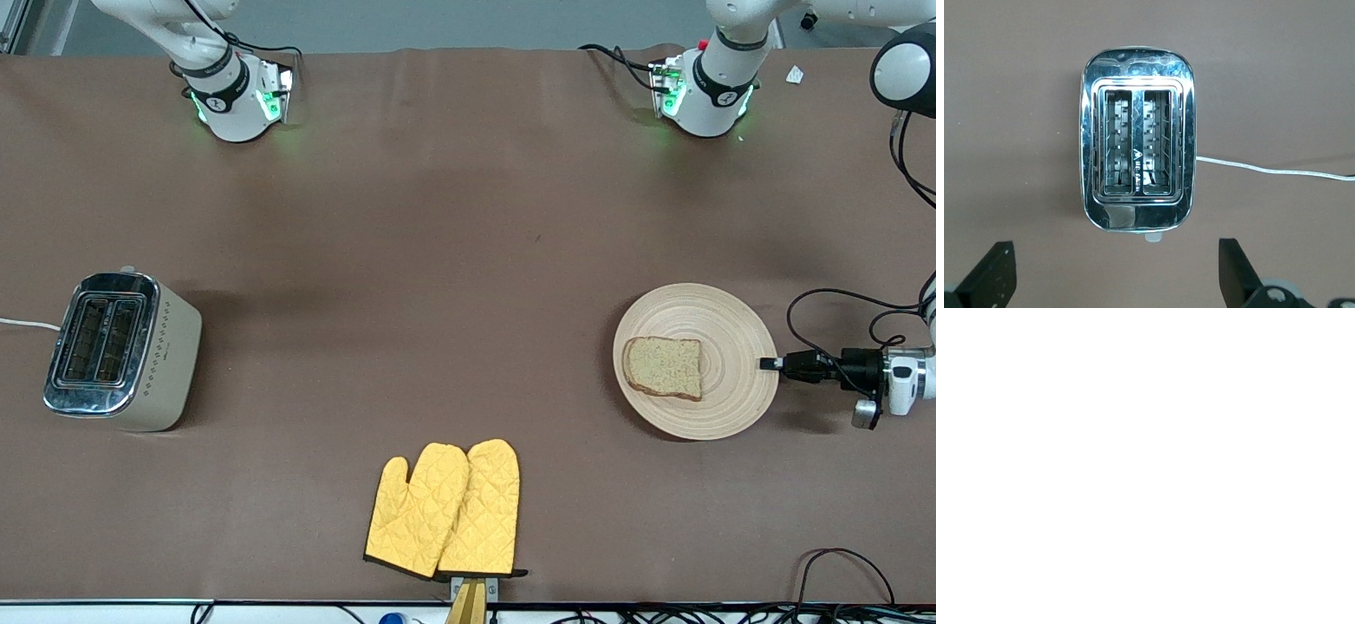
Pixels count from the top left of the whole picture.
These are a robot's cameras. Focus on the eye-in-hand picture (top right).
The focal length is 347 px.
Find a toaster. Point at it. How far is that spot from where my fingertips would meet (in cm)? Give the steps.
Where the fingertips would meet: at (1117, 245), depth ~ 16.4 cm
Toaster: at (1136, 142), depth ~ 46.0 cm
Forward = object depth - fingertip depth = 46.0 - 16.4 = 29.6 cm
Right of the fingertips ~ 0.6 cm
Down from the fingertips ~ -3.0 cm
Total distance = sqrt(forward**2 + right**2 + down**2) = sqrt(29.6**2 + 0.6**2 + (-3.0)**2) = 29.8 cm
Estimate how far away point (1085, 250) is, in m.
0.645
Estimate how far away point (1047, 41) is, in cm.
62.3
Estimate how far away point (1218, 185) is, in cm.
64.8
